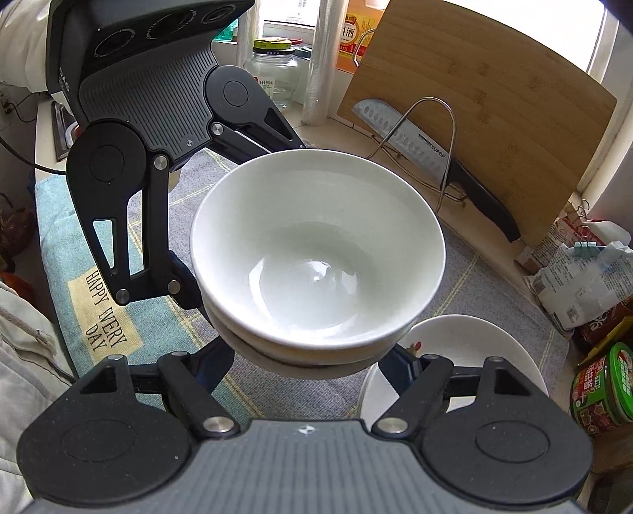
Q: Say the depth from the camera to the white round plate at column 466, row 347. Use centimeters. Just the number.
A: 22.2
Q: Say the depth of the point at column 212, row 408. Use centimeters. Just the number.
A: 6.2
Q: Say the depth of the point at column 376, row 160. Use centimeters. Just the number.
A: 44.7
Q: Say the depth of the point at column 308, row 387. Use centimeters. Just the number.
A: 21.9
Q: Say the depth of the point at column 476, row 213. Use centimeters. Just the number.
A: 40.0
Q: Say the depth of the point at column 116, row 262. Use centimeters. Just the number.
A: 11.7
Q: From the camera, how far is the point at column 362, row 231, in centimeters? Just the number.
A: 14.5
